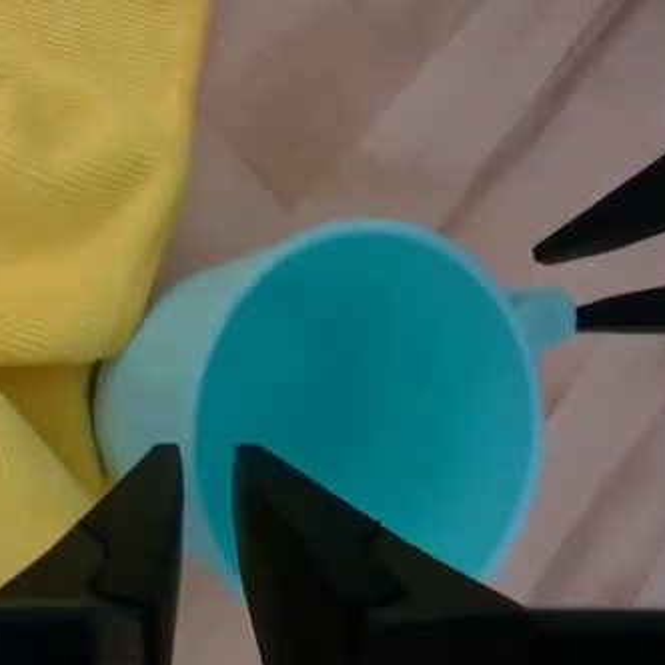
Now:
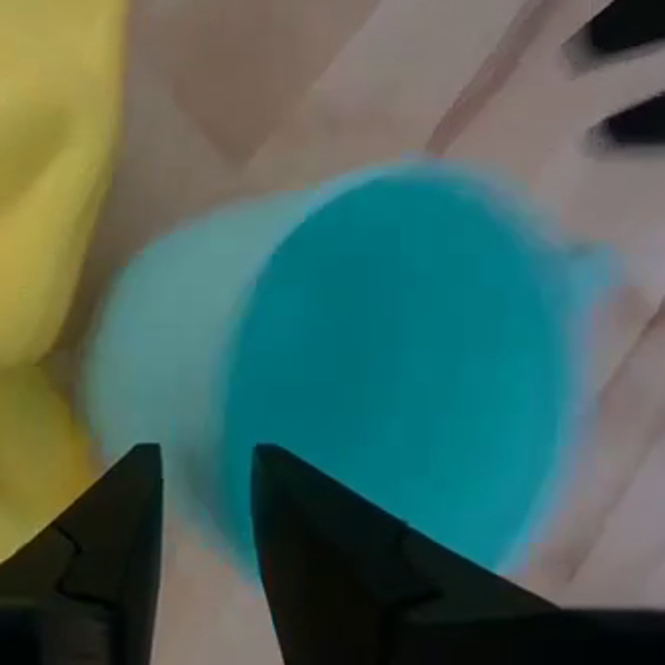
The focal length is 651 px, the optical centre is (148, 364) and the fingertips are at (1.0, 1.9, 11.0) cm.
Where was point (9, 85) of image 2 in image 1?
[98, 140]
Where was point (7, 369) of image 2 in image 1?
[84, 364]
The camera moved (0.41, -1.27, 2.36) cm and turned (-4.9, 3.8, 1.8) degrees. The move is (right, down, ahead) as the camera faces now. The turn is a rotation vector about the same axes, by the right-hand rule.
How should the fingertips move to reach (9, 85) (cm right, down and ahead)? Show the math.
Same point in image 1: (98, 140)
Lens distortion: small
With the camera's turn undone = (98, 140) rotated by (4.9, -3.8, -1.8) degrees = (44, 76)
Shift in x = 44 - 9 = 35 px
Pixels from centre = 44 - 148 = -104 px
Depth = (focal length × move right - pixels from centre × move ahead) / shift = (651 × 0.41 - (-104) × 2.36) / 35 = (266.91 - (-245.44)) / 35 = 512.35 / 35 = 14.6 cm
Right of the camera = (x - centre x) × depth / focal length = (9 - 148) × 14.6 / 651 = -3.1 cm
Down from the camera = (y - centre y) × depth / focal length = (85 - 364) × 14.6 / 651 = -6.3 cm
From the fingertips = (right, down, depth) - fingertips = (-3.1, -6.3, 14.6) - (1.0, 1.9, 11.0) = (-4.1, -8.2, 3.6) cm
Would the fingertips close on that exact spot? no
